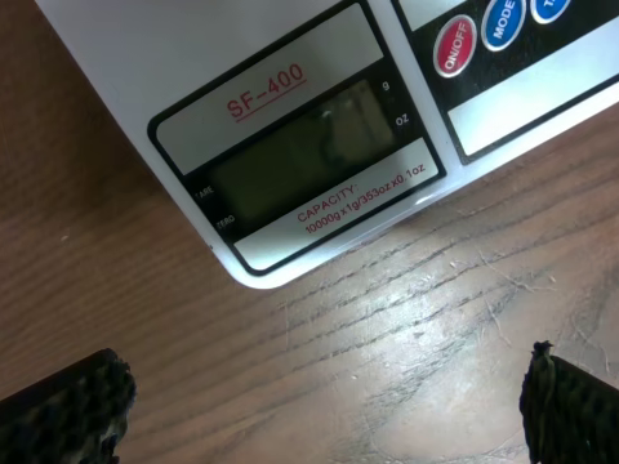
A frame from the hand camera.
(1) From the camera, how far is the display seen at [301, 154]? Give it in cm. Return JSON.
Solution: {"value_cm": 12.0}
(2) What's the range from the camera to the spot at [606, 239]? Give it in cm. Return JSON.
Solution: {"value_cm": 14.3}
(3) is the spot at [511, 192] more distant from the lens than the spot at [58, 387]
Return JSON.
Solution: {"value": true}
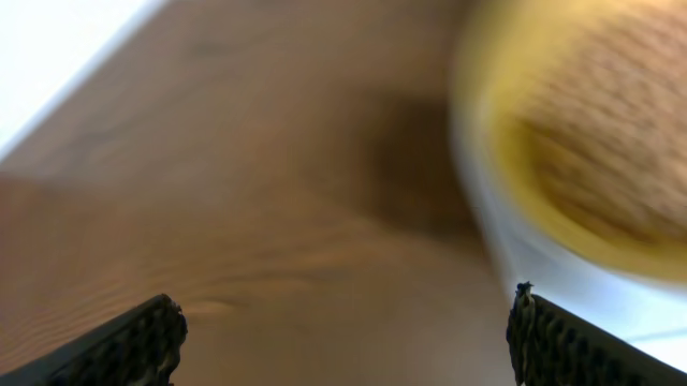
(4) From the camera, how far is the spot at [326, 55]? Give it in cm. Return JSON.
Solution: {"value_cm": 26.9}
(5) What's the range from the camera to the spot at [185, 148]? Give it in cm. Return JSON.
Solution: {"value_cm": 33.4}
(6) is the spot at [205, 260] more distant from the lens than the spot at [164, 62]
Return JSON.
Solution: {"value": false}
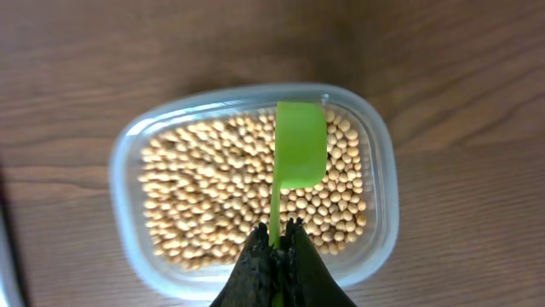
(7) From the camera, how far is the spot at [351, 250]? Give it in cm. Return JSON.
Solution: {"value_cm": 16.8}
(8) What's the range from the camera to the beans seen at [213, 188]? Give it in cm. Return JSON.
Solution: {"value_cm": 17.9}
(9) is the green scoop seen at [300, 153] more distant from the lens than the spot at [95, 107]
Return JSON.
Solution: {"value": false}
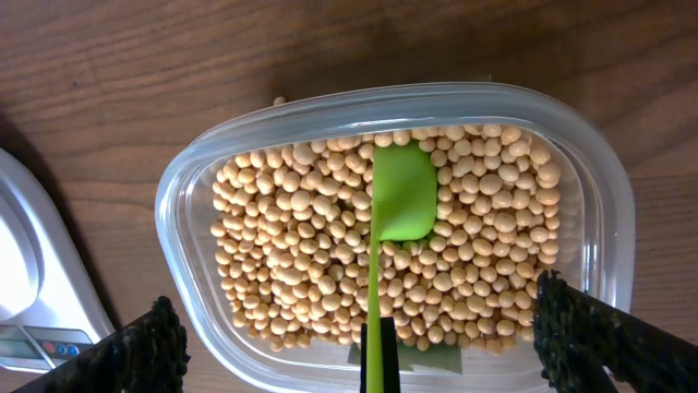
(10) From the camera, how far is the green scoop seen at [404, 197]? Give it in cm. Return JSON.
Solution: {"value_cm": 13.2}
(11) What's the range from the camera to the spot at [674, 199]? Give it in cm. Return JSON.
Solution: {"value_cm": 15.5}
(12) is the tan beans seen at [283, 240] more distant from the lens than the scale seen at [22, 251]
Return JSON.
Solution: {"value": false}
